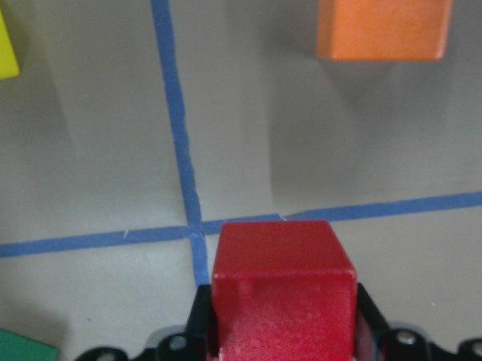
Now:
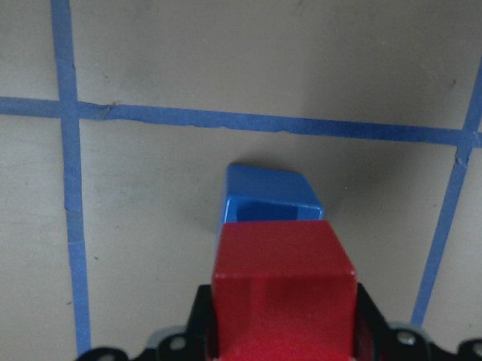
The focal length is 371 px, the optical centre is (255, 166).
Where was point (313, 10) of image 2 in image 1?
out of view
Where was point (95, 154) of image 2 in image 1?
out of view
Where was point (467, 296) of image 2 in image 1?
out of view
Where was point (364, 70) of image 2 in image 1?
out of view
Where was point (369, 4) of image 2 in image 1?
out of view
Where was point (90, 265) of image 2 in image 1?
out of view
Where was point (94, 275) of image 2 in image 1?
out of view
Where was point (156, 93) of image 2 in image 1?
out of view
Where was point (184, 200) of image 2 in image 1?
out of view
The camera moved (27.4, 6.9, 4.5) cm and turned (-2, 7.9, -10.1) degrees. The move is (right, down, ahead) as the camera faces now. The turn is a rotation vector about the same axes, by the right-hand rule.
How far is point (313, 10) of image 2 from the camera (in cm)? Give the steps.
Same point in image 1: out of view, so can't triangulate
Estimated depth ≈ 20.0 cm
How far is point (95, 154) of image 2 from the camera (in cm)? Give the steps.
Same point in image 1: out of view, so can't triangulate
Estimated depth ≈ 21.8 cm
